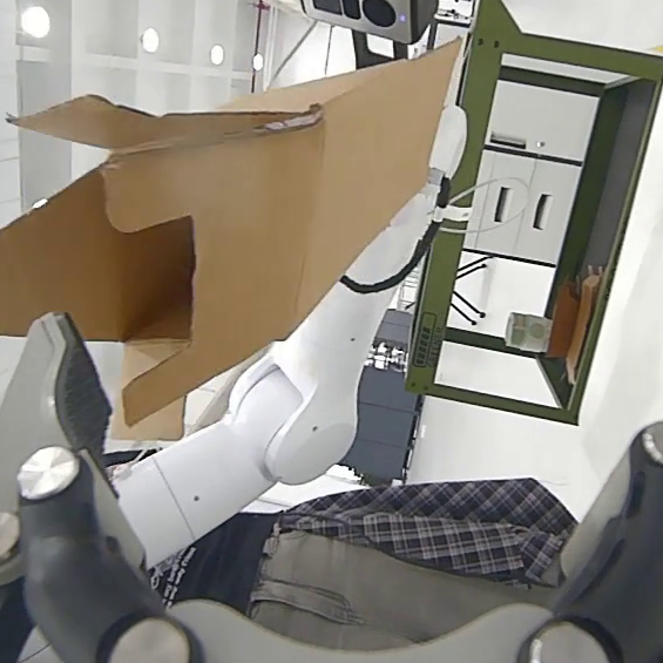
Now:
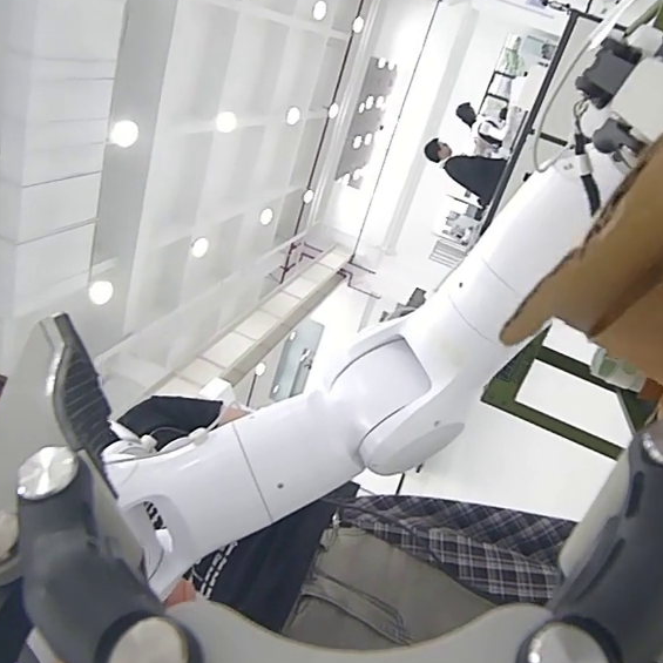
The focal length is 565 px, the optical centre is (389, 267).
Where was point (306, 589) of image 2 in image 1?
[256, 595]
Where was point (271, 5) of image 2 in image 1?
[167, 58]
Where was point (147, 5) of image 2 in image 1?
[40, 78]
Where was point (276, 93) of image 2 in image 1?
hidden
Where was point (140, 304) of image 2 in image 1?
hidden
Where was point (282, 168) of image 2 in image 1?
hidden
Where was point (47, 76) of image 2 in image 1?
out of view
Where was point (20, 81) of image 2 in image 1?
out of view
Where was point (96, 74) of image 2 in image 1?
out of view
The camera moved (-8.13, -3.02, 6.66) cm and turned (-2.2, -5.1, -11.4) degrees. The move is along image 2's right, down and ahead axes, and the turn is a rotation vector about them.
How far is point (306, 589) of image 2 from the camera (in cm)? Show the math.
Same point in image 1: (256, 595)
Lens distortion: too large to triangulate
Depth ≈ 63.2 cm
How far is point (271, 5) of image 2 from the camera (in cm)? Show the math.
Same point in image 1: (167, 58)
Lens distortion: small
Without the rotation = (167, 58) rotated by (2.2, 5.1, 11.4) degrees = (267, 4)
Parallax in x = 267 - 271 = -4 px, too small to triangulate
Depth ≈ 576.7 cm
